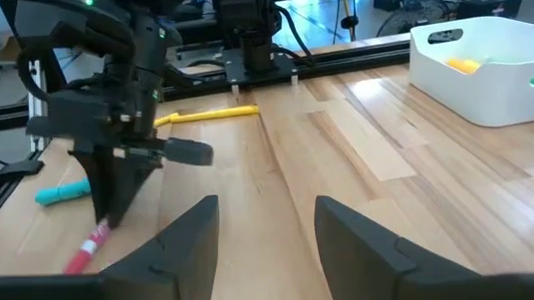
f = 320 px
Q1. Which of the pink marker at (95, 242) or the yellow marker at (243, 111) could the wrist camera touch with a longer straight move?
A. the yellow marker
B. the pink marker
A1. A

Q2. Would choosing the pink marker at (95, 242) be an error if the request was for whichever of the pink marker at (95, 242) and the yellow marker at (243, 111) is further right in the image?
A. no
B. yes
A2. B

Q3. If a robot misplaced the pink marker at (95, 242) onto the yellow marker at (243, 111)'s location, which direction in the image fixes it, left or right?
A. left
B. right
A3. A

